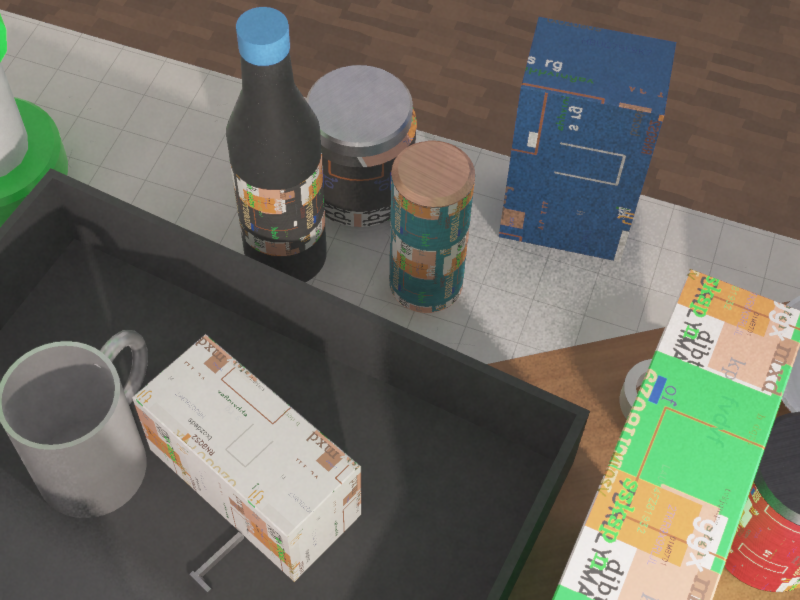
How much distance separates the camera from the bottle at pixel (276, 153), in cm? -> 77.2 cm
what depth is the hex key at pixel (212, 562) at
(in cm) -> 77.6 cm
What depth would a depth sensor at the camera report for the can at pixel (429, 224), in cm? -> 79.0 cm
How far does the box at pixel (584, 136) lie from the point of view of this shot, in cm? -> 80.7 cm
